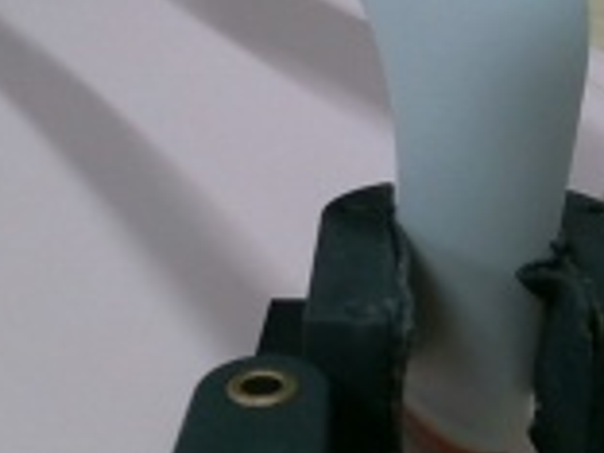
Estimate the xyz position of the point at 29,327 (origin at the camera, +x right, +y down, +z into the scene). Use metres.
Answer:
(-0.045, 0.017, 0.145)

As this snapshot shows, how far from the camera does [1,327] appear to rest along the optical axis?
0.481 feet

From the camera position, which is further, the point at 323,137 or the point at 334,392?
the point at 323,137

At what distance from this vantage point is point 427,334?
99 mm

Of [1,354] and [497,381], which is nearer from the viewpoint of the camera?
[497,381]

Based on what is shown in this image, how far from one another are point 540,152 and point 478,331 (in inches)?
0.88

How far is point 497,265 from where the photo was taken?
9.0 centimetres

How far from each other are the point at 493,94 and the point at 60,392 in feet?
0.269

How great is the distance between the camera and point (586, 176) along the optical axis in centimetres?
15.1

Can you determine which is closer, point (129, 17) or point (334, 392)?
point (334, 392)

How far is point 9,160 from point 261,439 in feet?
0.449

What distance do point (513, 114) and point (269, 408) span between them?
0.037 metres

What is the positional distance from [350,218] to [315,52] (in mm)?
103

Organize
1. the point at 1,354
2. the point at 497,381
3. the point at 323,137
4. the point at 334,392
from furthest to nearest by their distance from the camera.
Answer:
the point at 323,137, the point at 1,354, the point at 497,381, the point at 334,392

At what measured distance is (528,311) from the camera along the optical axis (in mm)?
92

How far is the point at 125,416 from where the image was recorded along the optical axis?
0.400ft

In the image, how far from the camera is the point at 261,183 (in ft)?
0.552

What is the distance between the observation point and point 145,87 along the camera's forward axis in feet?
0.635

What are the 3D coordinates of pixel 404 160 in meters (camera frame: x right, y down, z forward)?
(0.011, -0.007, 0.090)

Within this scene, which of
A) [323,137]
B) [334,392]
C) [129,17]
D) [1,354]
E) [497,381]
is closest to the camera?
[334,392]

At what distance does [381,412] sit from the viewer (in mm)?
76

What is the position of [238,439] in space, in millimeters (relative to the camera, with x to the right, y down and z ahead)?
(-5, 16, 65)
